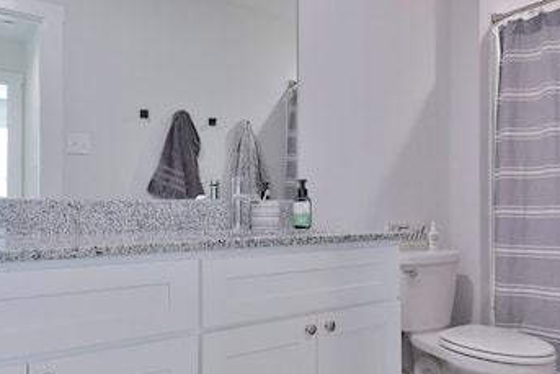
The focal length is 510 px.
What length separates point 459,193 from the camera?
2473mm

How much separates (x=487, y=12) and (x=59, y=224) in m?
2.10

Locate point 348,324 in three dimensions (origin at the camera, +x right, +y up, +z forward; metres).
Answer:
(0.20, -0.40, 1.45)

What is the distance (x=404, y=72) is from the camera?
2.33 m

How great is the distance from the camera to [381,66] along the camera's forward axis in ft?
7.37

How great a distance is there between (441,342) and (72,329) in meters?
1.44

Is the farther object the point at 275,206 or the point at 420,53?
the point at 420,53

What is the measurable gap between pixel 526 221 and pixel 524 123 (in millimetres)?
462

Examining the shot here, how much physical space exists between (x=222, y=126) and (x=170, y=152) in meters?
0.22

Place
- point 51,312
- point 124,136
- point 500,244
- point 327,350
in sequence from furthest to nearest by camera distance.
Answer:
point 500,244 > point 124,136 > point 327,350 > point 51,312

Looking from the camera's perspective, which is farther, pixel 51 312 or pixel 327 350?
pixel 327 350

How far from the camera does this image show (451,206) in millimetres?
2505

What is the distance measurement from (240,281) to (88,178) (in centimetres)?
64

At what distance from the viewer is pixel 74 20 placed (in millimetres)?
1608

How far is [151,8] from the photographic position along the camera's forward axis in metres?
1.73

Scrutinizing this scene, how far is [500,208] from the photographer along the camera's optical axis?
7.69 feet

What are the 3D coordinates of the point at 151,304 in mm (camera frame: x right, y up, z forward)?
(-276, -257, 1137)

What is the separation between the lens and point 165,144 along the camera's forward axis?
174 cm

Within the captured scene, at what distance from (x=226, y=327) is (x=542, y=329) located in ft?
5.38

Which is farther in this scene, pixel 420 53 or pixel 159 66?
pixel 420 53

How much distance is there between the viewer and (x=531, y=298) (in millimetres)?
2205

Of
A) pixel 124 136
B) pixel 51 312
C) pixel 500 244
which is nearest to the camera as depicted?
pixel 51 312

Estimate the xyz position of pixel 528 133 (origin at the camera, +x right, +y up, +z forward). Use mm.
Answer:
(1165, 252, 2265)
